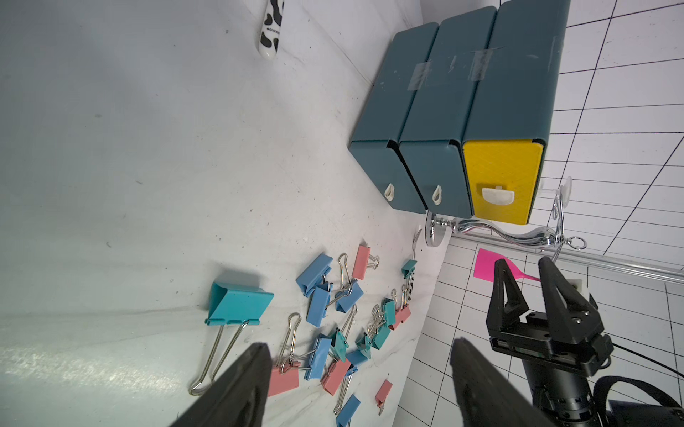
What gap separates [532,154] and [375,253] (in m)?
0.292

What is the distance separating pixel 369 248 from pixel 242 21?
0.313 m

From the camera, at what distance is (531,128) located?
0.218 meters

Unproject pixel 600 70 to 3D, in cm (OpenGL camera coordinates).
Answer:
(45.2, 24.9, -43.8)

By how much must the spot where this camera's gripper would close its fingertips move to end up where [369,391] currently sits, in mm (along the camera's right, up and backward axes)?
(36, -317, -438)

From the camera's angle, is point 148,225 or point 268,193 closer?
point 148,225

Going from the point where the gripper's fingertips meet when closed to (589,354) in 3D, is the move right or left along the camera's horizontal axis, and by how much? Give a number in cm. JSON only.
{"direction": "right", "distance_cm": 20.8}

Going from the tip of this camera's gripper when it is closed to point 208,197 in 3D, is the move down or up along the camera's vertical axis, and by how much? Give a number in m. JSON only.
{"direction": "up", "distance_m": 0.064}

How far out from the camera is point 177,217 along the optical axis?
0.604ft

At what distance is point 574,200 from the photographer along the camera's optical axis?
663mm

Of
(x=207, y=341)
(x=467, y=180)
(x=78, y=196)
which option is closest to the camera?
(x=78, y=196)

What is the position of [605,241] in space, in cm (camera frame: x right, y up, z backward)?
(75.6, -7.6, -71.9)

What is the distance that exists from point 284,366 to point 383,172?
0.274m

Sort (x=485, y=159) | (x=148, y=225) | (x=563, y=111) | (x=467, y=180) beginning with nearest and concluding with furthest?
(x=148, y=225), (x=485, y=159), (x=467, y=180), (x=563, y=111)

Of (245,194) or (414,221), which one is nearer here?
(245,194)

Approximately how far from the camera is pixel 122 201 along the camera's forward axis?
157mm

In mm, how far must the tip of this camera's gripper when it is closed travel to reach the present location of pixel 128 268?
171

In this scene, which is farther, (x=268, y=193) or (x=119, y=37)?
(x=268, y=193)

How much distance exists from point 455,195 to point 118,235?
13.58 inches

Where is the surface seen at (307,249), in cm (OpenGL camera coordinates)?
(-5.8, -4.2, -30.7)

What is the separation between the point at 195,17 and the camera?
17.4 centimetres

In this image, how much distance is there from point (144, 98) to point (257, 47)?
10.3 centimetres

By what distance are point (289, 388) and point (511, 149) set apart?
1.142 feet

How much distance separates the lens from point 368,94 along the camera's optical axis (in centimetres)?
36.3

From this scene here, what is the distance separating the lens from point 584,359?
211mm

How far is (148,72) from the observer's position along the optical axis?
0.519ft

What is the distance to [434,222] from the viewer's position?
2.253 ft
